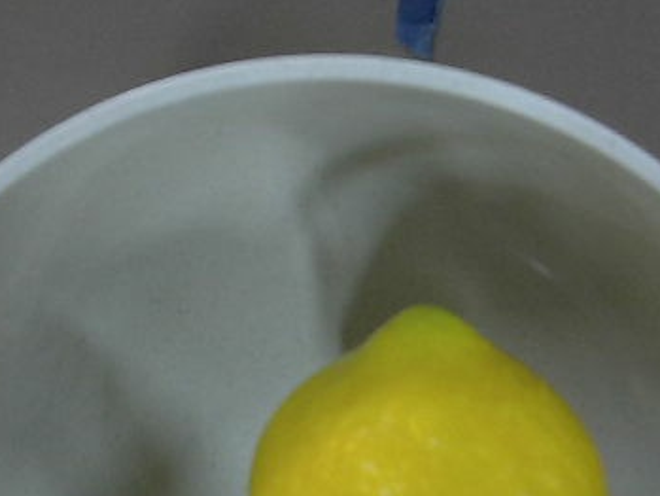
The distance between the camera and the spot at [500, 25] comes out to 18.2 cm.
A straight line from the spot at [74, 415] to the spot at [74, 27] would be 8.0 cm long.
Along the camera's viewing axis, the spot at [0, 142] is 19.1 cm out.
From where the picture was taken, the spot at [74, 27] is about 18.6 cm away.
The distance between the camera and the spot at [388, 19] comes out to 18.3 cm.
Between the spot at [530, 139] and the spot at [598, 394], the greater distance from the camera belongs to the spot at [598, 394].
